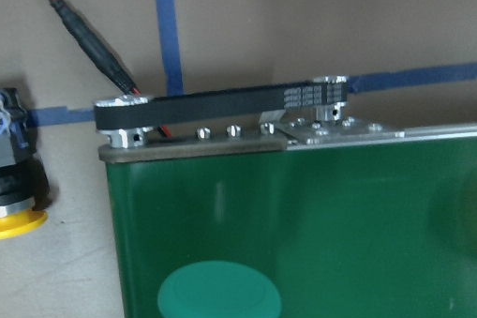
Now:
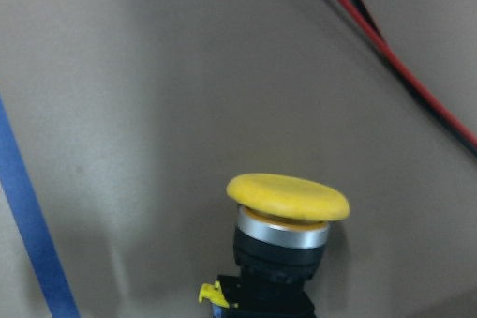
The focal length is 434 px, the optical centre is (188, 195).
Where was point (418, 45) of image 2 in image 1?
out of view
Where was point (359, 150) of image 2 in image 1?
out of view
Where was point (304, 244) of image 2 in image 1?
out of view
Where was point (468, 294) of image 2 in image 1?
[14, 62]
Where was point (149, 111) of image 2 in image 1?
out of view
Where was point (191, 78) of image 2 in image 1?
out of view
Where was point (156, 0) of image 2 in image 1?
out of view
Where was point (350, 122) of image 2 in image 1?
out of view
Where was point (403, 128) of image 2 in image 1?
out of view
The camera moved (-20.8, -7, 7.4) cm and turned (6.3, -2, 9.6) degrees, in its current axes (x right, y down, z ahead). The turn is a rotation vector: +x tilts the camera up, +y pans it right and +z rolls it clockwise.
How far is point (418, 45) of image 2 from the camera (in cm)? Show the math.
In image 1: out of view, so can't triangulate
Depth: about 15.5 cm
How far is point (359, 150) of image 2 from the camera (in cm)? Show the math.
In image 1: out of view, so can't triangulate
Depth: about 16.0 cm
